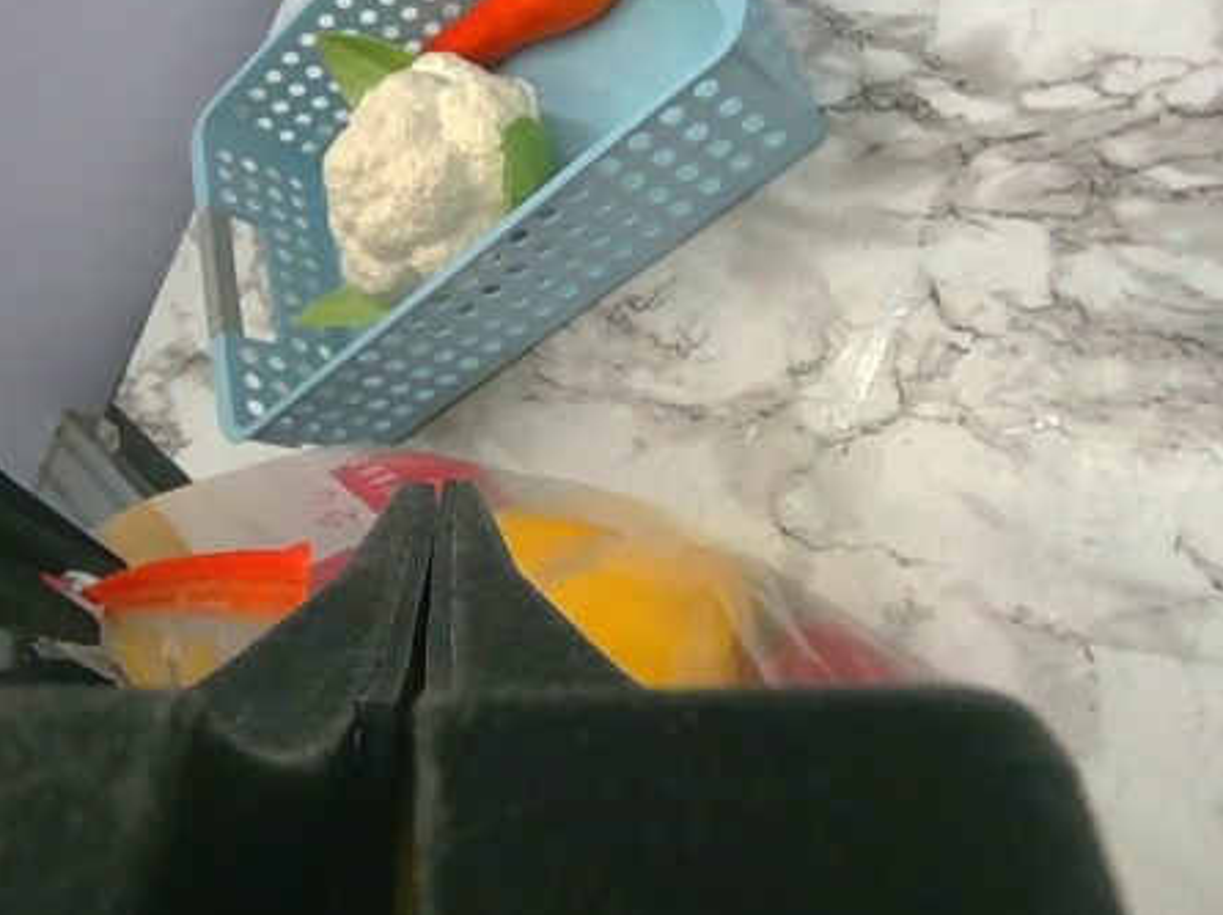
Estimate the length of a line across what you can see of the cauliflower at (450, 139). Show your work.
Real size ≈ 10.9 cm
Edge pixels: (335, 243), (518, 80)
Size in the image = √((518 − 335)² + (243 − 80)²) = 245 px
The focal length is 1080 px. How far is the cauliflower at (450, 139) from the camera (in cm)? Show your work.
Distance from the camera = focal length × real size / size in the image = 1080 × 10.9 / 245 = 48.0 cm
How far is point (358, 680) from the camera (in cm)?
8.3
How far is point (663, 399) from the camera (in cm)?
43.2
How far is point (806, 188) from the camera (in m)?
0.411
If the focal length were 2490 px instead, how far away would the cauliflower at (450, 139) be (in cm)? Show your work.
Distance from the camera = focal length × real size / size in the image = 2490 × 10.9 / 245 = 110.8 cm
